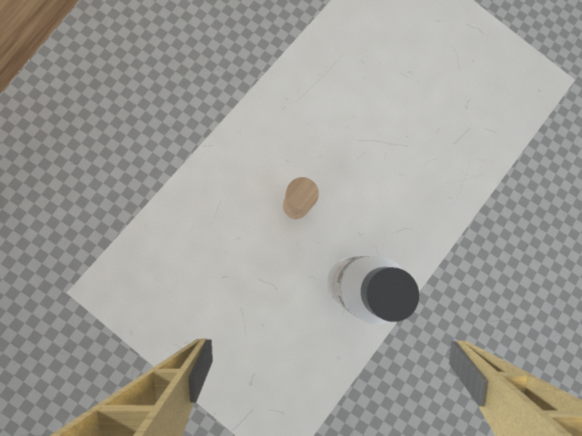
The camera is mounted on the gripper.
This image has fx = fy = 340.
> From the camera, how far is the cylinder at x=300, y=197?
About 23.0 centimetres.
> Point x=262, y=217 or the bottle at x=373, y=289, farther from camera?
The more distant is point x=262, y=217.
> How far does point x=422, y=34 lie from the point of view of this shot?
It's 31.3 centimetres away.
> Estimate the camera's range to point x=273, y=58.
Estimated at 30.2 centimetres.
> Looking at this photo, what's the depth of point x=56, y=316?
It's about 26.6 centimetres away.
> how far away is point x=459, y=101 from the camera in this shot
Roughly 30.8 centimetres.
